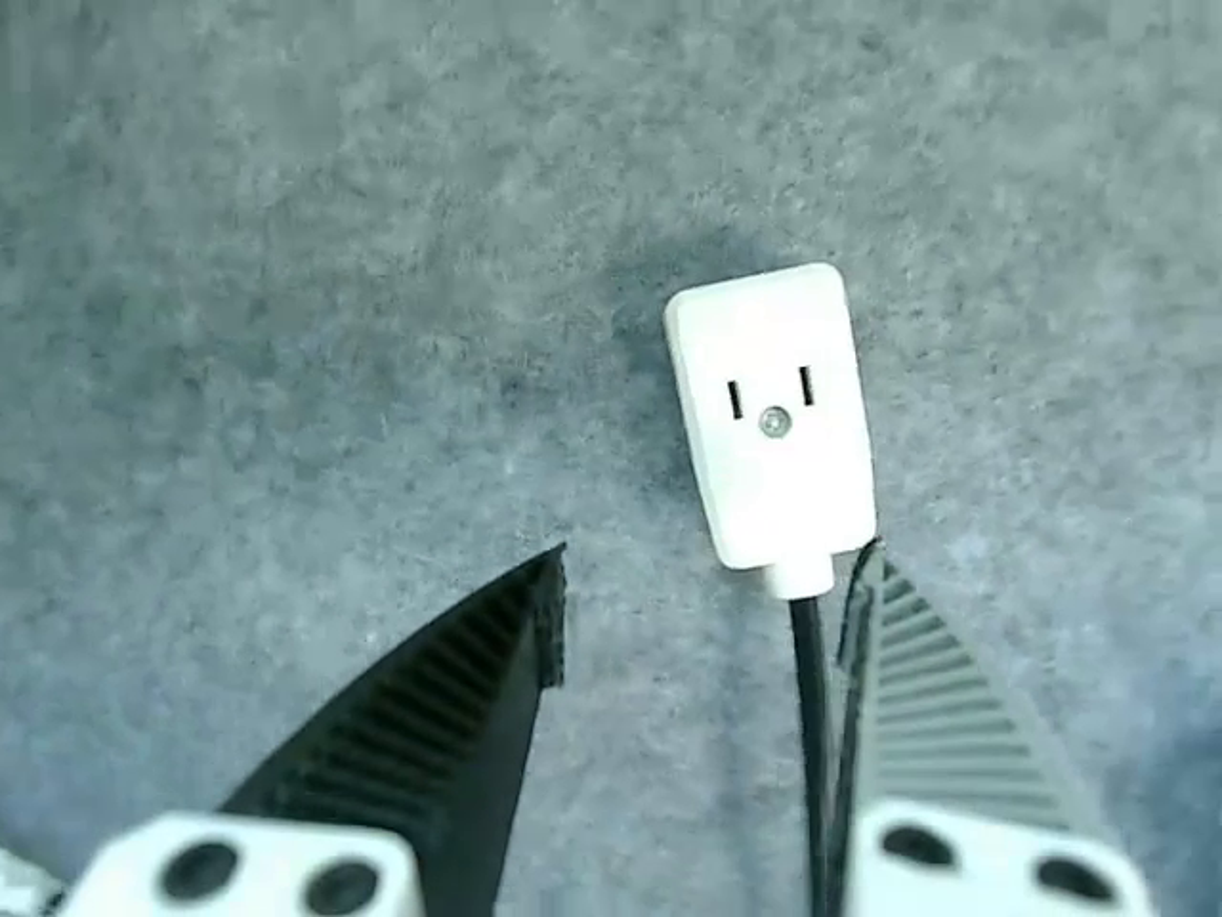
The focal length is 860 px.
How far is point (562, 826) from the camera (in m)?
0.18
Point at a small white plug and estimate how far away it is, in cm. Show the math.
Location: (760, 344)
Edge pixels: (749, 277), (812, 595)
Size in pixels = √((812 - 749)² + (595 - 277)²) = 324 px
Real size ≈ 5.5 cm
Depth = focal length · real size / size in pixels = 860 · 5.5 / 324 = 14.6 cm
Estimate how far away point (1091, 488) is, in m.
0.16
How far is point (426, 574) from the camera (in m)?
0.17
